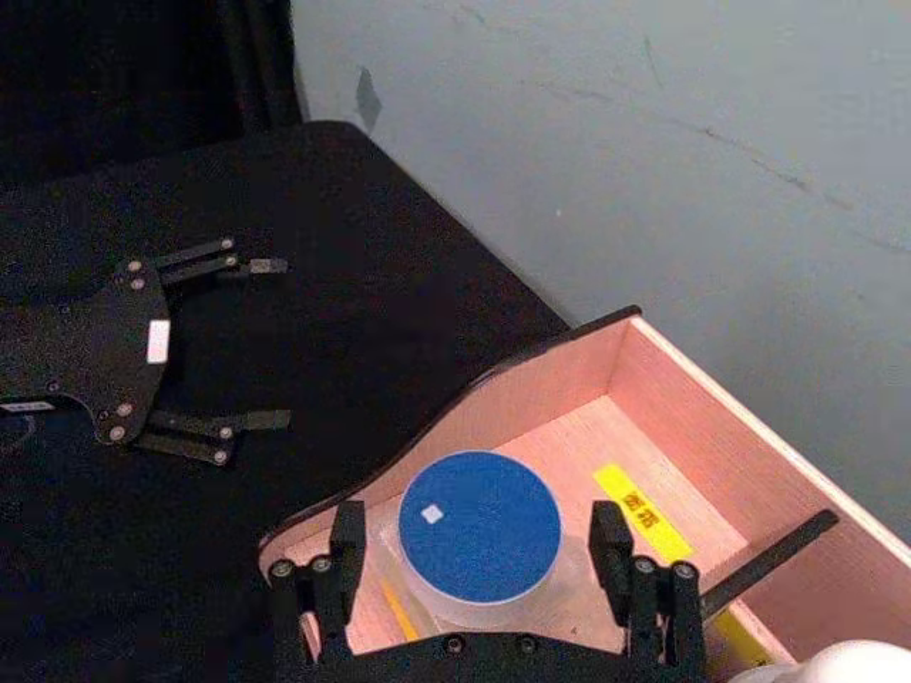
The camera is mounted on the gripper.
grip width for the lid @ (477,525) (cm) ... 5.2
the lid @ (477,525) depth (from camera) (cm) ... 17.7
